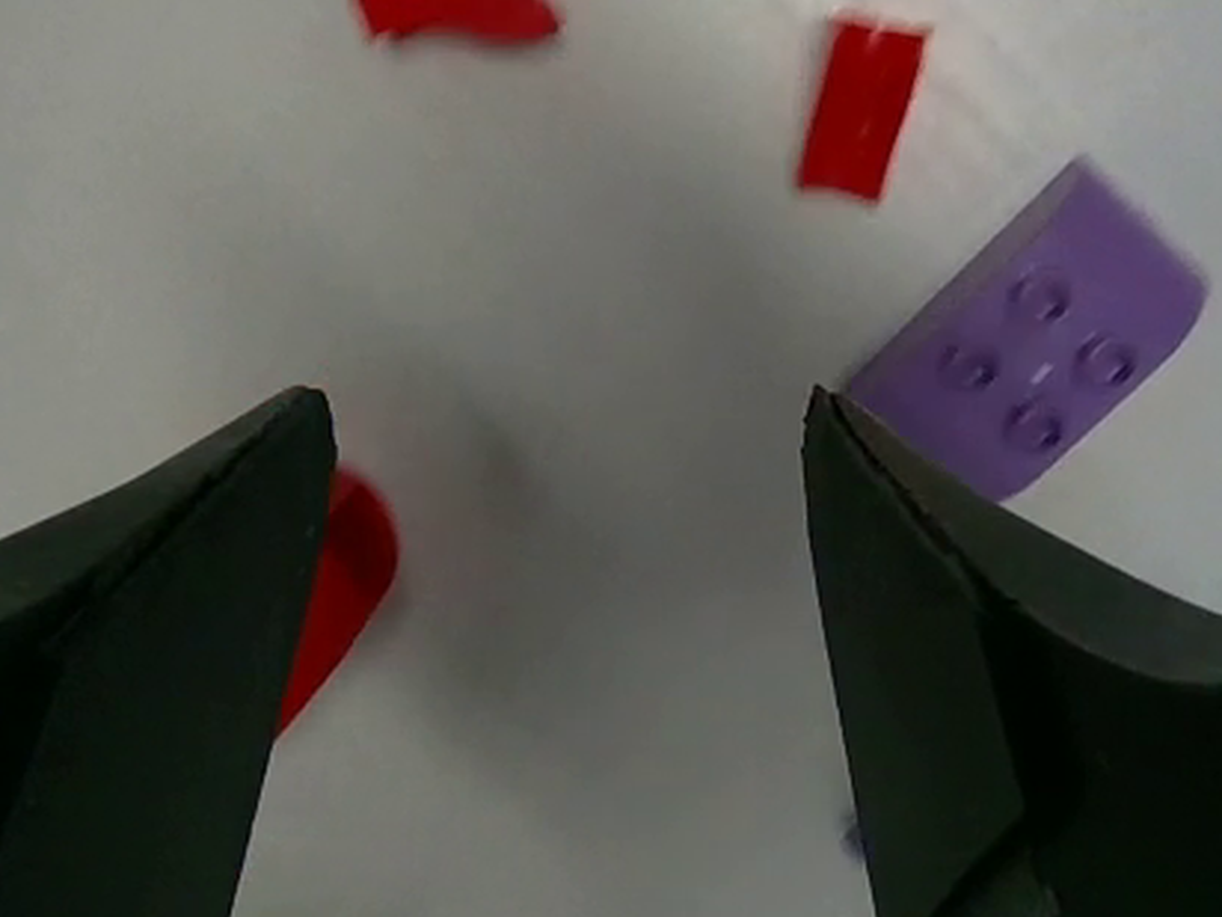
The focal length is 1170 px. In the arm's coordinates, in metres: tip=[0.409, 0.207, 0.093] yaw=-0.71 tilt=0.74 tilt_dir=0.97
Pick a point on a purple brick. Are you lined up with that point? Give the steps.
Purple brick: at (1078, 301)
Spot straight below the gripper: (619, 312)
Gap right in the image ≈ 0.080 m
Gap up in the image ≈ 0.008 m
Image right, in the arm's axes = (cos(yaw), sin(yaw)) = (cos(-0.71), sin(-0.71)) = (0.758, -0.652)
Image up, in the arm's axes = (-sin(yaw), cos(yaw)) = (0.652, 0.758)
Move = gap right × image right + gap up × image up = 0.080 × (0.758, -0.652) + 0.008 × (0.652, 0.758) = (0.066, -0.046) m
Goal = tip + move = (0.409, 0.207) + (0.066, -0.046) = (0.475, 0.161) m
Distance to move = √(0.066² + (-0.046)²) = 0.080 m
Lined up (within 0.02 m)? 0.080 ≥ 0.02, so no
